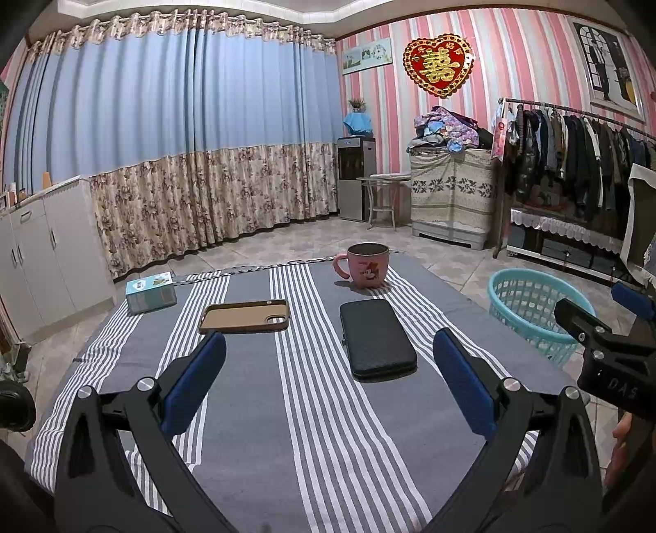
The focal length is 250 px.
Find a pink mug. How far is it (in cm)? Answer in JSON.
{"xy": [367, 258], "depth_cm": 43.7}
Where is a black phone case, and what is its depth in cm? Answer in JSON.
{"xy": [379, 347], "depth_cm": 29.3}
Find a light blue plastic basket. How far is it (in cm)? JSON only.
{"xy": [525, 297], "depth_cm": 44.5}
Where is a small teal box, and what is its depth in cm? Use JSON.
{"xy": [149, 293], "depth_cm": 39.4}
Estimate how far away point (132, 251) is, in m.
1.753
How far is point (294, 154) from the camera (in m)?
2.693
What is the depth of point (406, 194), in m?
2.596
